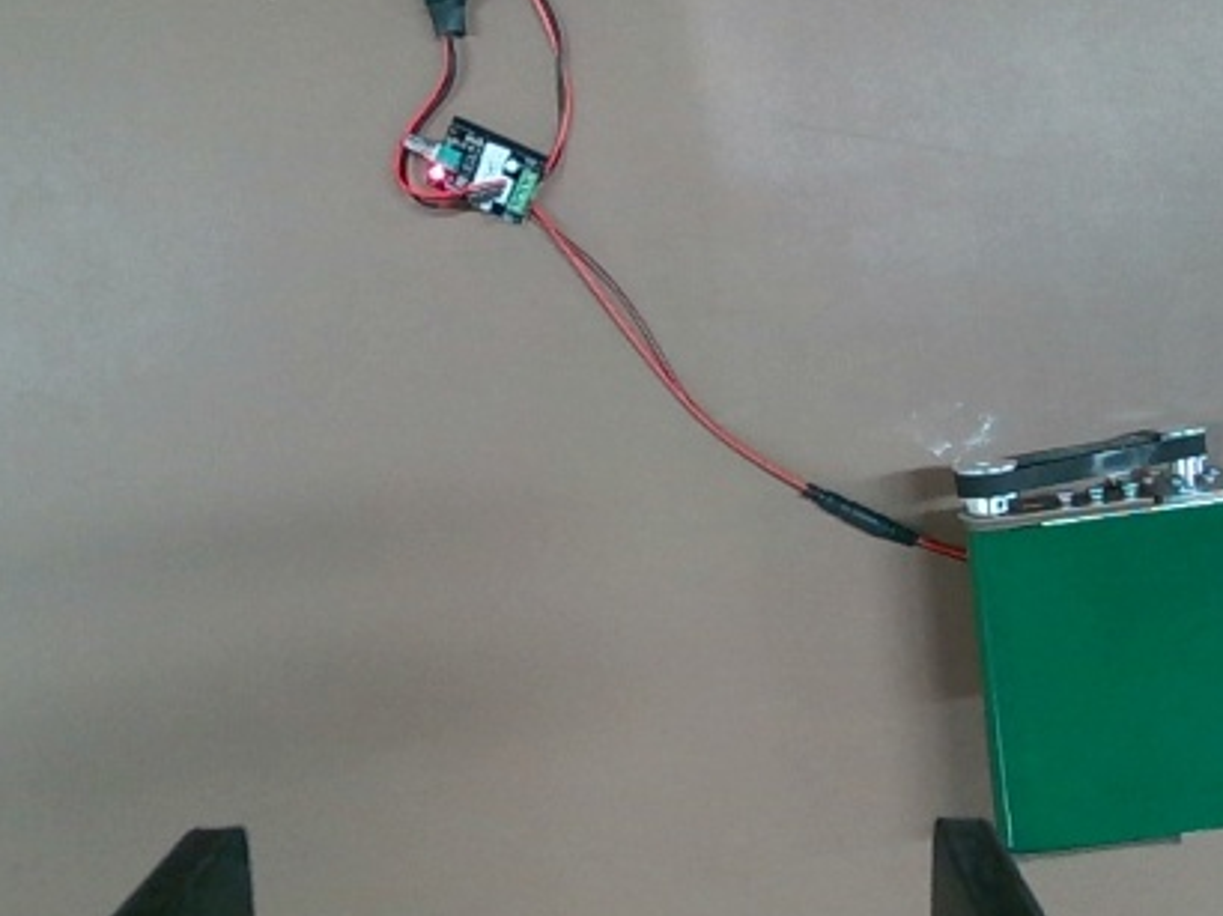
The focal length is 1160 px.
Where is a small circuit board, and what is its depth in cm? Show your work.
Pixel: (478, 159)
Edge pixels: (437, 149), (535, 193)
Size in the image = sqrt((535 - 437)^2 + (193 - 149)^2) = 107 px
Actual size ≈ 5.0 cm
Distance = focal length * actual size / size in the image = 1160 * 5.0 / 107 = 54.2 cm
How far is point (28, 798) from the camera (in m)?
0.58
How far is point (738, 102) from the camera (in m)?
0.55
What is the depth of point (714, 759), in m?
0.58
